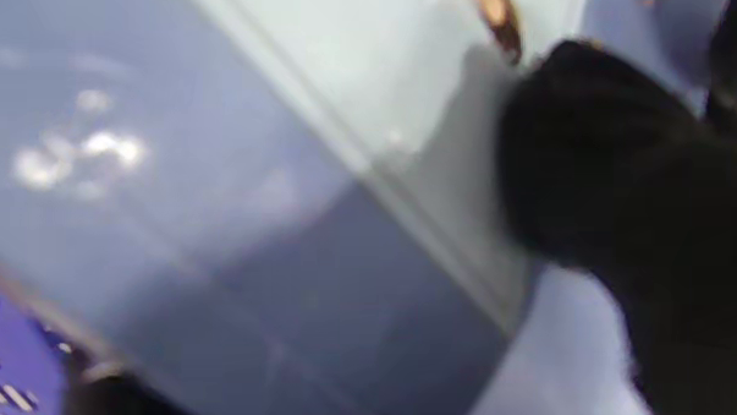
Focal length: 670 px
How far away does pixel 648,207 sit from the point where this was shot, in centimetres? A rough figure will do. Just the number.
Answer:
7
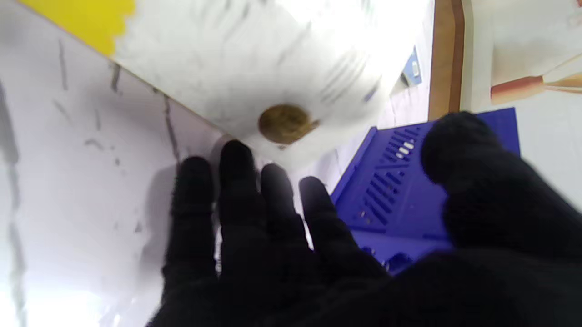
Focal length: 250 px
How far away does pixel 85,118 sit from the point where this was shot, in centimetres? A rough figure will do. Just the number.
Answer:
10
